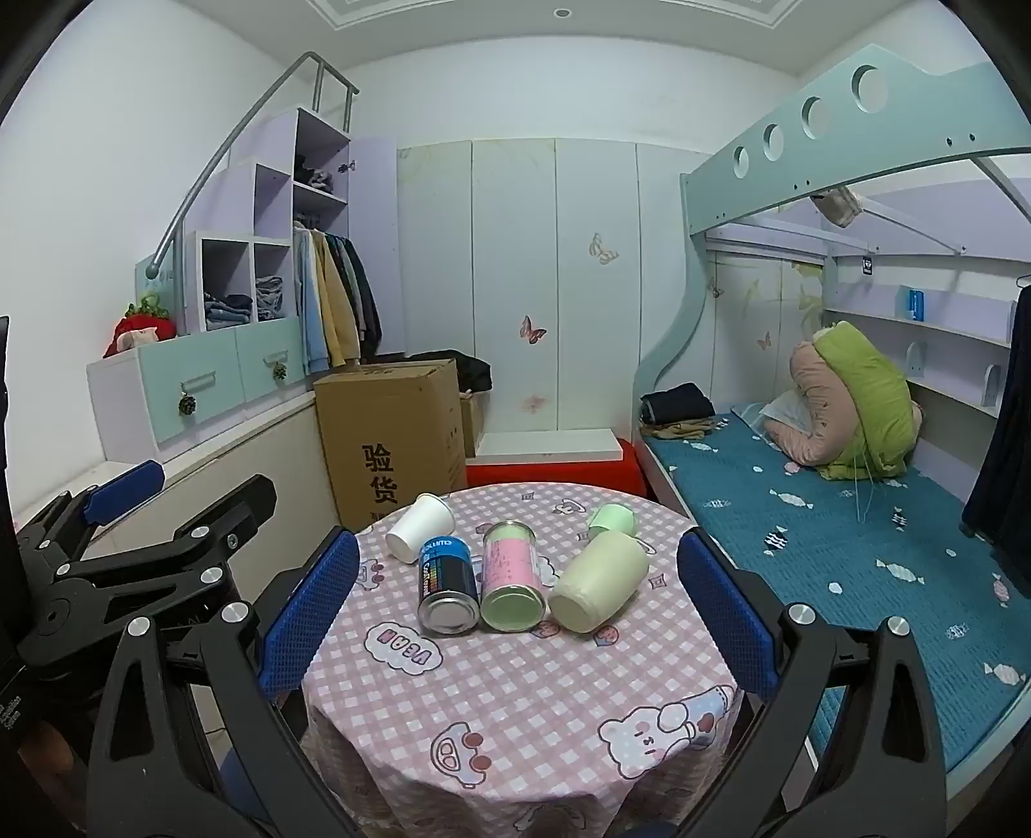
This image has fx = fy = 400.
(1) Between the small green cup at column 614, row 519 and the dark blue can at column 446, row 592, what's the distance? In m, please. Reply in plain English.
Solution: Straight-line distance, the small green cup at column 614, row 519 to the dark blue can at column 446, row 592: 0.245 m.
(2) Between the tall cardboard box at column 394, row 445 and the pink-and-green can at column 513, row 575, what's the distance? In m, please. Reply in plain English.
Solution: Straight-line distance, the tall cardboard box at column 394, row 445 to the pink-and-green can at column 513, row 575: 0.965 m.
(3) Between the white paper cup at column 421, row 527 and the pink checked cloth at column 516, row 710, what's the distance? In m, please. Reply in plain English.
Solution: Straight-line distance, the white paper cup at column 421, row 527 to the pink checked cloth at column 516, row 710: 0.288 m.
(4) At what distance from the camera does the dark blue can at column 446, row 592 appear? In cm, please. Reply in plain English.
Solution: The distance from the camera to the dark blue can at column 446, row 592 is 37.0 cm.
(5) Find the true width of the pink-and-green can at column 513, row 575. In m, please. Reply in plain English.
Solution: The pink-and-green can at column 513, row 575 is approximately 0.062 m in width.
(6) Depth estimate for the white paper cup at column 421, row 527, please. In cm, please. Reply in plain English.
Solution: The white paper cup at column 421, row 527 appears at a camera distance of 51.9 cm.
